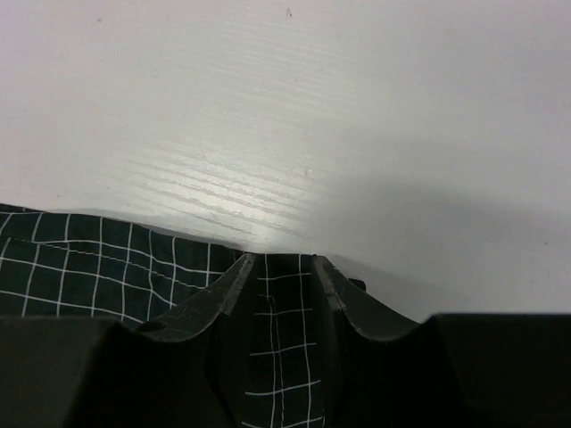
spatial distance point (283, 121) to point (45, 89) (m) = 0.129
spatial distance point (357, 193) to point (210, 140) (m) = 0.077
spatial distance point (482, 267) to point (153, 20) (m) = 0.202
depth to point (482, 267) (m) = 0.160
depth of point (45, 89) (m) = 0.185
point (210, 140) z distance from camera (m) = 0.175
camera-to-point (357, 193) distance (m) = 0.166
